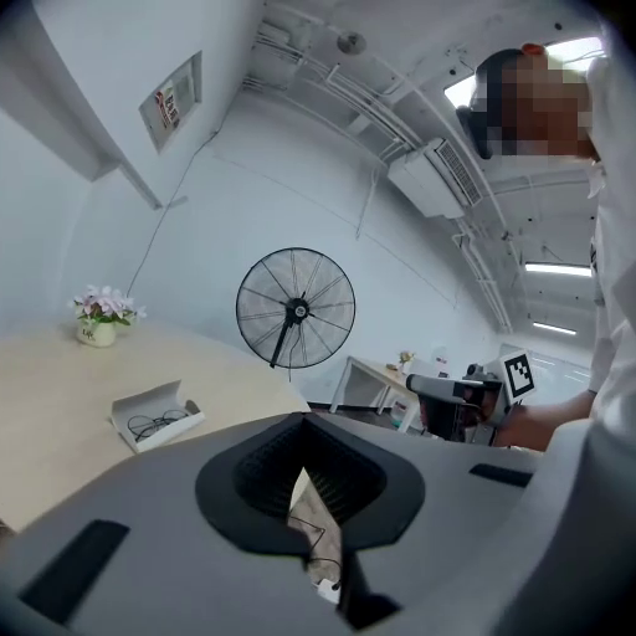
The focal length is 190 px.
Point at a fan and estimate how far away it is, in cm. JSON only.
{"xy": [296, 301], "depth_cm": 121.1}
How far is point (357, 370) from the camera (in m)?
2.214
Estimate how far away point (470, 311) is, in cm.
324.8
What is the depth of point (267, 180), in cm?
153.5
